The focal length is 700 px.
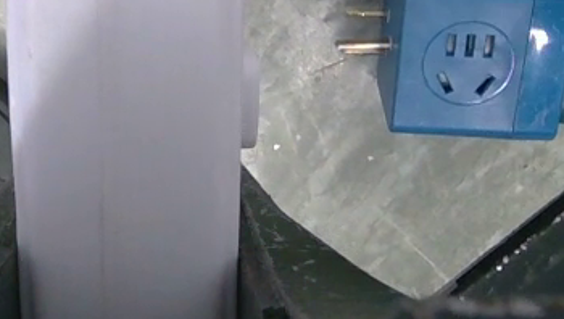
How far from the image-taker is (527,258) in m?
0.37

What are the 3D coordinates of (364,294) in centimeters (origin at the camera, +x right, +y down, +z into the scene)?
(0.9, 1.5, 8.2)

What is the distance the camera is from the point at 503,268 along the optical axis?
373 mm

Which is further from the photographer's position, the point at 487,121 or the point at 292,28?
the point at 292,28

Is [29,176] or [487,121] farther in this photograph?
[487,121]

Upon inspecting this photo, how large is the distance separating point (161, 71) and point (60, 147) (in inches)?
0.61

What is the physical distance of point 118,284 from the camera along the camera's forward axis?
8.9 cm

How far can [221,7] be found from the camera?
0.08 meters

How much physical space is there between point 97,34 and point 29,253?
29 millimetres

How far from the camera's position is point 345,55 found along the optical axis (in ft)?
1.03

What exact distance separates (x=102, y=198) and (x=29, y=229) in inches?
0.40

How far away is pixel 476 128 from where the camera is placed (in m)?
0.27

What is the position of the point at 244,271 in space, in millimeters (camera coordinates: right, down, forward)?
(-5, 14, 93)

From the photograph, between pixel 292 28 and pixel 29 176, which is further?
pixel 292 28

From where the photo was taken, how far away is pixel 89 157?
8.3 centimetres

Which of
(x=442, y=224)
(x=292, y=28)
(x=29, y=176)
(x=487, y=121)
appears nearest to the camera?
(x=29, y=176)

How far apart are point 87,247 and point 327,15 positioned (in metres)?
0.23

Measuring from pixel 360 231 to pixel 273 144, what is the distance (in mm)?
65

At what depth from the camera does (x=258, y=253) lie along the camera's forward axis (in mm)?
93

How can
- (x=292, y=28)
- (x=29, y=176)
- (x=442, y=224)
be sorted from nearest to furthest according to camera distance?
1. (x=29, y=176)
2. (x=292, y=28)
3. (x=442, y=224)

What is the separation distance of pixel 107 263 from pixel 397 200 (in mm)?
274

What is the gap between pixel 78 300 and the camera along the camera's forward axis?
8.9 cm

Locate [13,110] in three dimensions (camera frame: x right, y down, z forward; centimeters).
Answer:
(-3.2, -0.6, 8.1)
